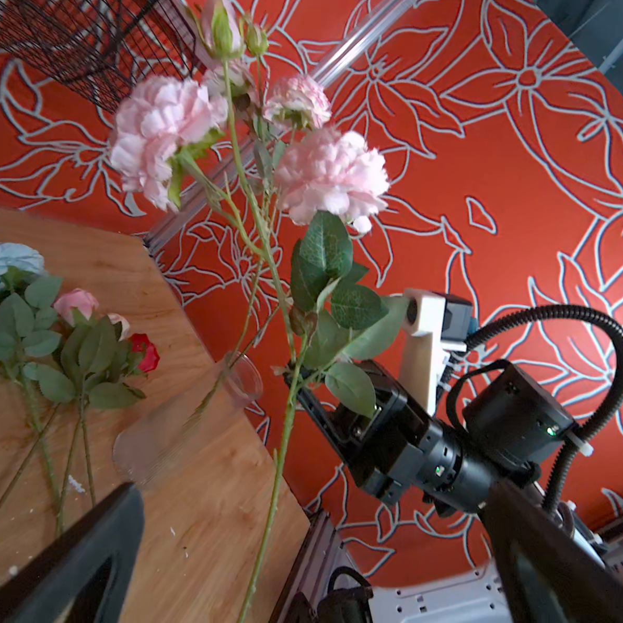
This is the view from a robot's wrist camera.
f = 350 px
If this photo were mirrored side-to-side, on which side of centre would the vase be: left or right?
right

If a sonar at the camera pinged, whose echo would come back last, the pink bloom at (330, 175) or the vase?
the vase

Suppose we store range-from-camera for the pink bloom and the vase. Which gets the maximum of the two ranges, the vase or the pink bloom?
the vase

If the pink bloom were in the middle of the frame, which direction, left or right, would the camera turn to put the vase there instead?
left

